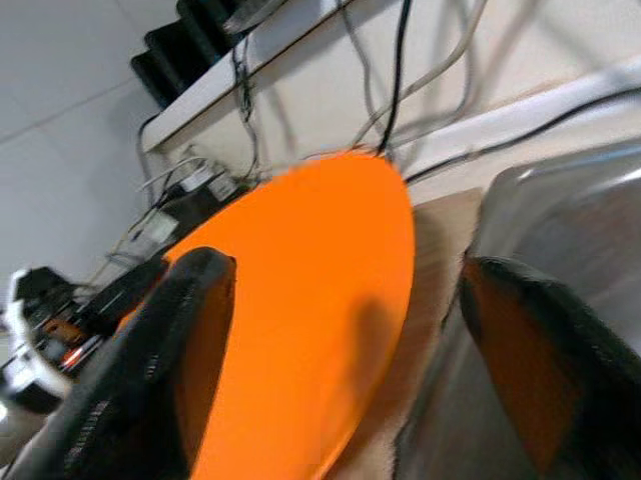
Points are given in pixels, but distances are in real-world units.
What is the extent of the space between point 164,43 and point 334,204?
1.942 ft

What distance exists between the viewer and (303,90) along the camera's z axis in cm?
52.2

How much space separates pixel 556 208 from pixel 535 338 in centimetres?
26.4

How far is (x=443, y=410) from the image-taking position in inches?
8.37

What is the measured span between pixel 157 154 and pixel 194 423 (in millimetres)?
842

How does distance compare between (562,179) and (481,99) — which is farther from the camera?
(481,99)

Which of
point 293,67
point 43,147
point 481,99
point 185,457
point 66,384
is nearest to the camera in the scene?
point 185,457

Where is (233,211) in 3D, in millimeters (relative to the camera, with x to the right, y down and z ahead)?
(-68, -18, 315)

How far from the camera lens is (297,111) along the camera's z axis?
1.808ft

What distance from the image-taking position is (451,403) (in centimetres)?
21.7

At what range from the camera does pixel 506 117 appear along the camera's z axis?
0.41m

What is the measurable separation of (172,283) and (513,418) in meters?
0.07

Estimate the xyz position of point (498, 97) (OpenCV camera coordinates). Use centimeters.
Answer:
(18.1, -13.9, 40.6)

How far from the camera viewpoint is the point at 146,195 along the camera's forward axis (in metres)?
0.79

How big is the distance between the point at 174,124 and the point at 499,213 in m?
0.59

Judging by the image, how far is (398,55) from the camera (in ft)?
1.13

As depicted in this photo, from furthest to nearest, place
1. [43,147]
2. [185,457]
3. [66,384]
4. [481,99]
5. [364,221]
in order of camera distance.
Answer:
[43,147]
[481,99]
[66,384]
[364,221]
[185,457]

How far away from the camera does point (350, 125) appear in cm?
51.5

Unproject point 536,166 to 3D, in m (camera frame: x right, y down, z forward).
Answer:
(0.186, -0.058, 0.343)

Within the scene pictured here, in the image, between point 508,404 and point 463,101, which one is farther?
point 463,101

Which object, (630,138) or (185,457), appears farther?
(630,138)

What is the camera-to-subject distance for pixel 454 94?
42.4 centimetres

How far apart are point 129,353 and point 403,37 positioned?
0.34 meters
